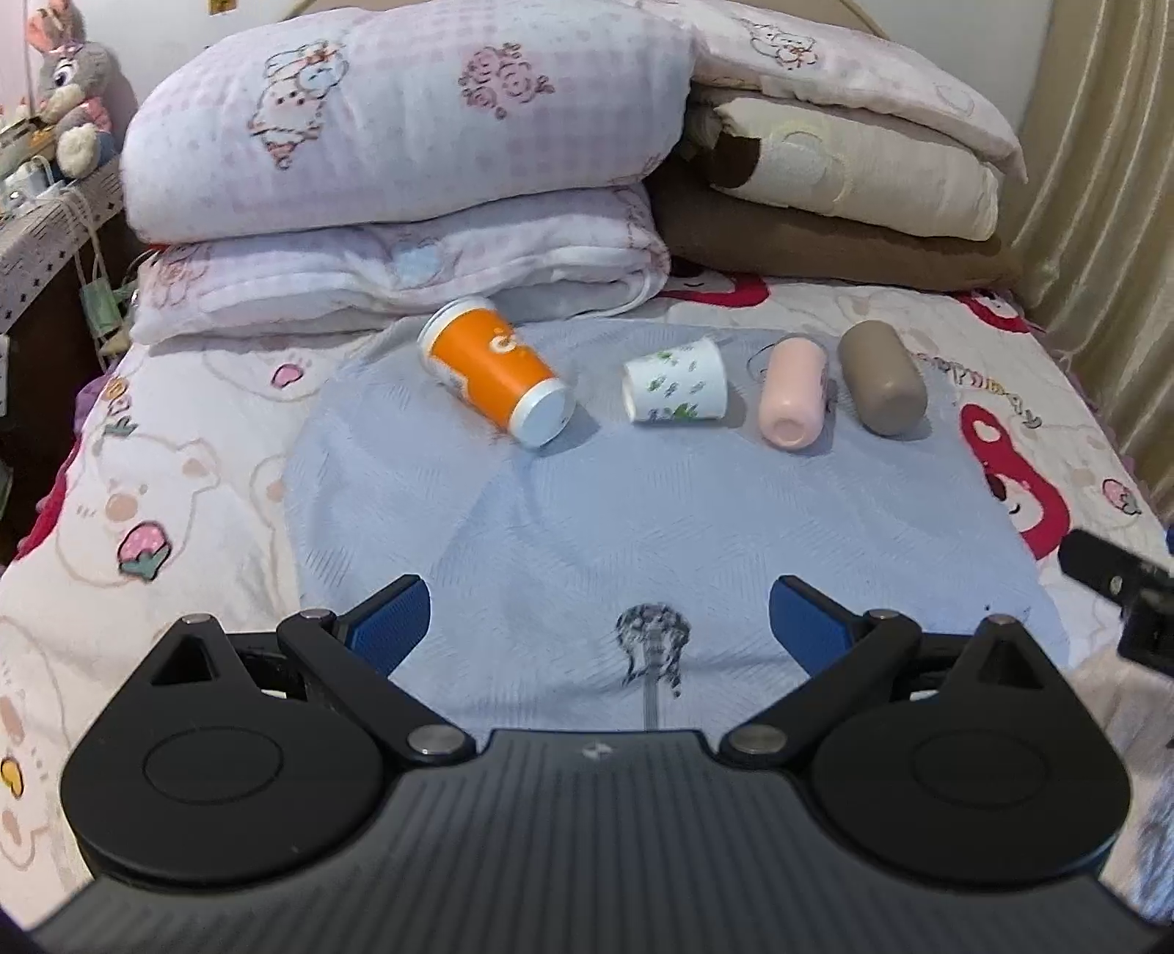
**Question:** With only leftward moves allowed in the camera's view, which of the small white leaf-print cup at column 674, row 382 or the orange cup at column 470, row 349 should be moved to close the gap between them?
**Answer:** the small white leaf-print cup

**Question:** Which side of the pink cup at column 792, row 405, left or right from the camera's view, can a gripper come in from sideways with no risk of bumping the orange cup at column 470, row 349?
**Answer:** right

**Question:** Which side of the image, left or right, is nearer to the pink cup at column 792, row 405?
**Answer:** right

